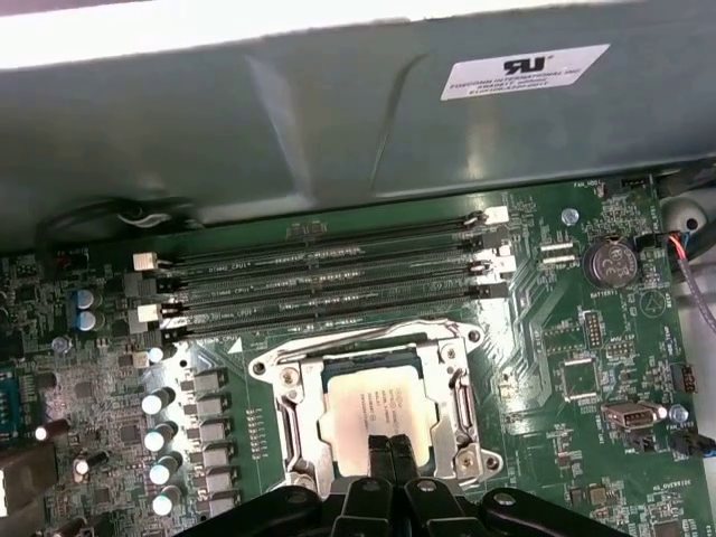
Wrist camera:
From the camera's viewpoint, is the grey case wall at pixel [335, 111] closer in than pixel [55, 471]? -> Yes.
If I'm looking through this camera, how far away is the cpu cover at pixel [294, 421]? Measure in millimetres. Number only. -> 185
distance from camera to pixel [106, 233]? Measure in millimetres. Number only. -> 182
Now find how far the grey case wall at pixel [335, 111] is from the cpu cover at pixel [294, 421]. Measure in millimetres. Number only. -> 132
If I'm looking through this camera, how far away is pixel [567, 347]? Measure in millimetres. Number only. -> 197
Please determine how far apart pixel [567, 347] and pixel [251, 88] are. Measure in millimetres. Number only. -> 174
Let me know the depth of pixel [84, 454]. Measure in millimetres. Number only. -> 185
